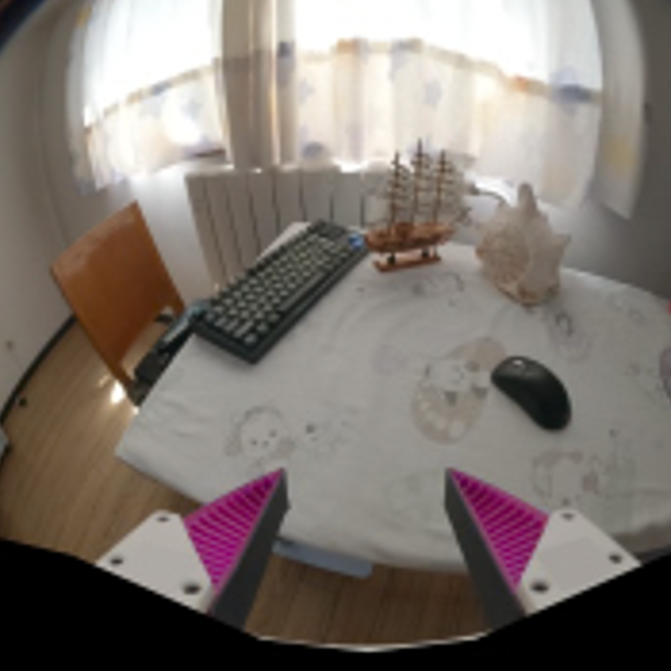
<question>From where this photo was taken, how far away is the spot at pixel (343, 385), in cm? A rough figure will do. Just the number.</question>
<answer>42</answer>
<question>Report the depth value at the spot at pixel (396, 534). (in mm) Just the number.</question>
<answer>281</answer>
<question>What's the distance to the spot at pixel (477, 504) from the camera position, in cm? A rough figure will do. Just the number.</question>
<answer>11</answer>
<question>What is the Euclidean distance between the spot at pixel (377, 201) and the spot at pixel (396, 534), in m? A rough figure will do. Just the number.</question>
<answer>0.46</answer>
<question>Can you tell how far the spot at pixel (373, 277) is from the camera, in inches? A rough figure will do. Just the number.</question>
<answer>23</answer>
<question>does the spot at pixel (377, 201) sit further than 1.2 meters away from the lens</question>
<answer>No</answer>
